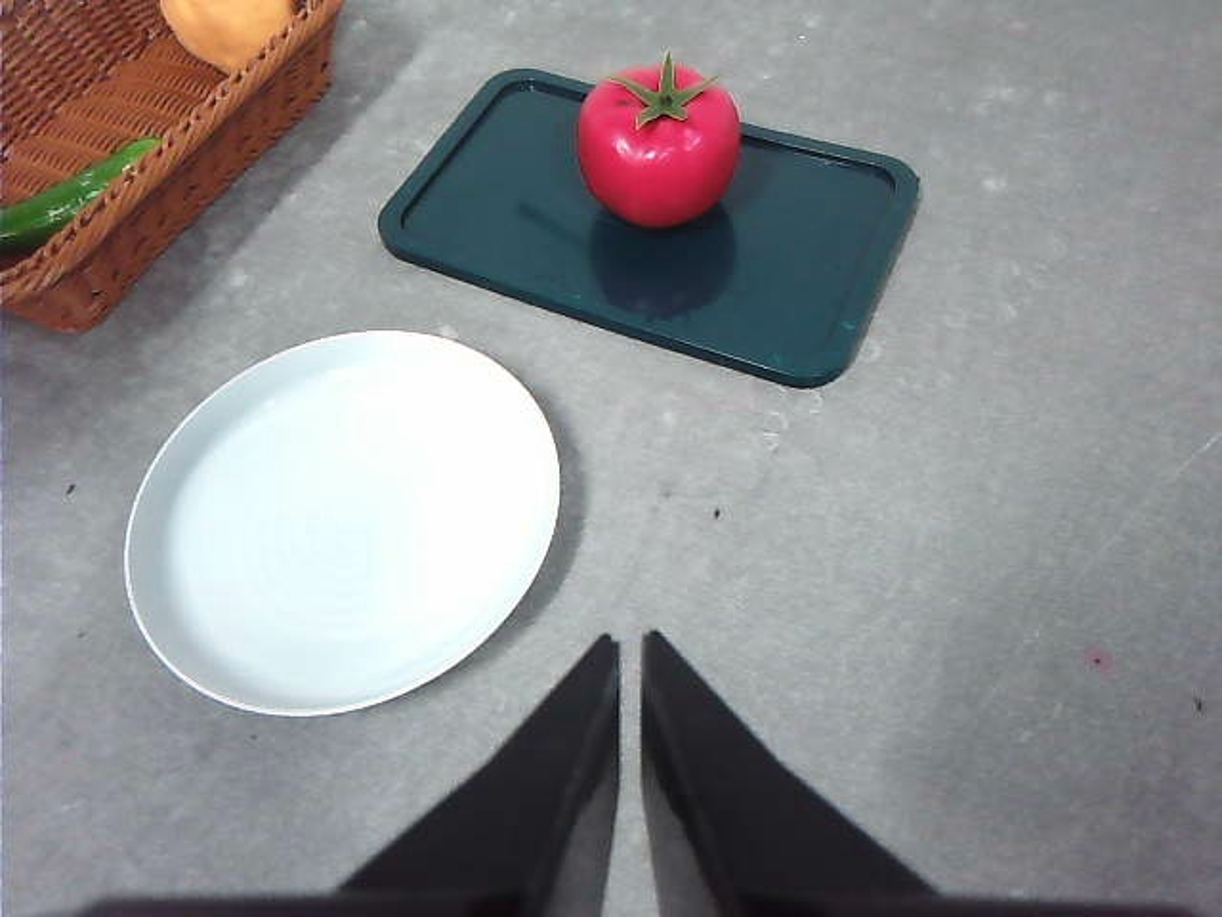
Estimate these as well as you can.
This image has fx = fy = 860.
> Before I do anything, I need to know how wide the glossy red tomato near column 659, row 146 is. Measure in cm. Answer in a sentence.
The physical width of the glossy red tomato near column 659, row 146 comes out to 8.2 cm.
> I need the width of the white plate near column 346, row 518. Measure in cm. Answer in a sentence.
The real width of the white plate near column 346, row 518 is roughly 18.3 cm.
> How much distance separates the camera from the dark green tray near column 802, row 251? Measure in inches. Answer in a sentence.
The camera sees the dark green tray near column 802, row 251 at a depth of 17.7 in.
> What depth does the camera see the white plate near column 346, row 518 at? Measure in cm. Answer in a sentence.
Relative to the camera, the white plate near column 346, row 518 sits at a depth of 38.0 cm.
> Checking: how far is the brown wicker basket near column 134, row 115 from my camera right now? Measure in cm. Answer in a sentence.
Relative to the camera, the brown wicker basket near column 134, row 115 sits at a depth of 53.0 cm.
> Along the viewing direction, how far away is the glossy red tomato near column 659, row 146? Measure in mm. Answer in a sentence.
The estimated depth of the glossy red tomato near column 659, row 146 from the camera is 411 mm.
